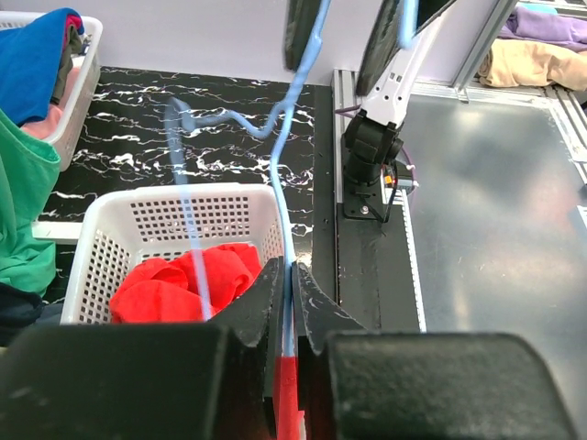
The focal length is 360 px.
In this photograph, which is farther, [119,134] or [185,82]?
[185,82]

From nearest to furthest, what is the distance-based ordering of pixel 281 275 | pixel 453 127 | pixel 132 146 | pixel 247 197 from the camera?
1. pixel 281 275
2. pixel 247 197
3. pixel 132 146
4. pixel 453 127

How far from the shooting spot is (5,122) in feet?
1.344

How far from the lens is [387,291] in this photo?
549mm

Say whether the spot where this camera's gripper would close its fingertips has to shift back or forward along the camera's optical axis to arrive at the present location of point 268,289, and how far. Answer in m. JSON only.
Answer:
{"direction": "back", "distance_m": 0.042}

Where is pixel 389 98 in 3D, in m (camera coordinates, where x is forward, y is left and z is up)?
(0.506, -0.134, 0.178)

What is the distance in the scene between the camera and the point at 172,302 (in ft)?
1.414

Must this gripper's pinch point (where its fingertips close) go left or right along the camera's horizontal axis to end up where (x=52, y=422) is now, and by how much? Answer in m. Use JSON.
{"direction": "left", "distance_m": 0.018}

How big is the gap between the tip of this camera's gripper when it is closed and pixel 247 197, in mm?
373

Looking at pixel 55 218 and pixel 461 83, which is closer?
pixel 55 218

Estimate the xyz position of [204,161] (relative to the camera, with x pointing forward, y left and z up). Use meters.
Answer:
(0.660, 0.168, 0.114)

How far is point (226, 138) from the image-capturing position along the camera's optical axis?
0.695 m

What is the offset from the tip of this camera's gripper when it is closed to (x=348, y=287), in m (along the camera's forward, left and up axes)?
(0.401, -0.084, -0.079)

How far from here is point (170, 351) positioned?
1.47 inches

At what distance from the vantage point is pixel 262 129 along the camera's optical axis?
71.3 centimetres

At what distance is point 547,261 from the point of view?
0.606 metres

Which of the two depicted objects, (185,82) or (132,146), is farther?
(185,82)

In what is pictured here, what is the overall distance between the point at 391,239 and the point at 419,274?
7.2cm

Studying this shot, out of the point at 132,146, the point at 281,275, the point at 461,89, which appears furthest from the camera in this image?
the point at 461,89

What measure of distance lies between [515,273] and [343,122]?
0.420 m

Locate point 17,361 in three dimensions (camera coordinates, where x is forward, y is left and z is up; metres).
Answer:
(0.032, 0.025, -0.012)

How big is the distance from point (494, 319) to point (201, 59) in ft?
2.549

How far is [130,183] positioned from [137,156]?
0.064m

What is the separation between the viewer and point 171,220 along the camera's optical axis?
526 mm

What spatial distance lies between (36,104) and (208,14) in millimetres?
393

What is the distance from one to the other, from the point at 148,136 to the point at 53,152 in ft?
0.767

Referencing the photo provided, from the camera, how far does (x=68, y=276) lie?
1.722 feet
